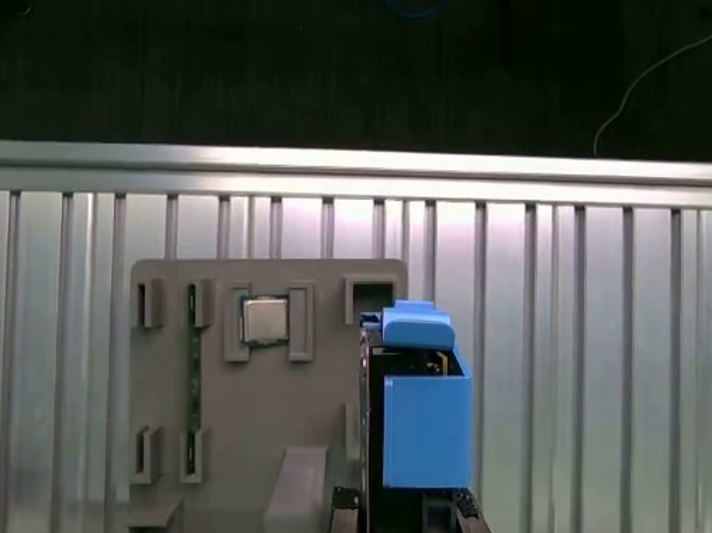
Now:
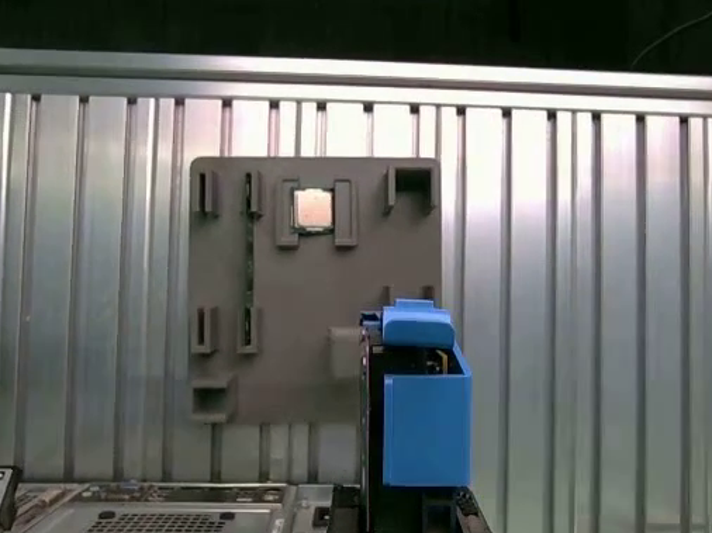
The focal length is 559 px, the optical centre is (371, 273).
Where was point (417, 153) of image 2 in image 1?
[381, 254]
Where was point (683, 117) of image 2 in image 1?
[675, 209]
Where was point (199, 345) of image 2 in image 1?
[138, 474]
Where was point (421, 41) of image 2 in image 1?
[410, 66]
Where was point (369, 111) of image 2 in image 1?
[329, 206]
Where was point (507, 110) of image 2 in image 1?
[481, 203]
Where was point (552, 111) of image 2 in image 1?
[531, 204]
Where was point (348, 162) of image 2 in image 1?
[304, 265]
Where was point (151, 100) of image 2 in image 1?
[88, 195]
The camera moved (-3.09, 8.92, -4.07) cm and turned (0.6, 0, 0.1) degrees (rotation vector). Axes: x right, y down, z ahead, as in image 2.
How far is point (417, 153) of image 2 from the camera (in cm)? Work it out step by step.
Match in image 1: (381, 254)
Lens distortion: small
With the camera's turn undone = (381, 254) rotated by (-0.6, 0, -0.1) degrees = (381, 260)
Shift in y = 260 - 153 = 107 px
Pixels from centre = 260 - 273 = -13 px
Depth = (focal length * move down - pixels from centre * move ahead) / shift = (559 * 8.92 - (-13) * (-4.07)) / 107 = (4986.28 - 52.91) / 107 = 4933.37 / 107 = 46.1 cm
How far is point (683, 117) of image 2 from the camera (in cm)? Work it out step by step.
Match in image 1: (675, 209)
Lens distortion: small
With the camera's turn undone = (675, 209) rotated by (-0.6, 0, -0.1) degrees = (675, 214)
Shift in y = 214 - 117 = 97 px
Pixels from centre = 214 - 273 = -59 px
Depth = (focal length * move down - pixels from centre * move ahead) / shift = (559 * 8.92 - (-59) * (-4.07)) / 97 = (4986.28 - 240.13) / 97 = 4746.15 / 97 = 48.9 cm
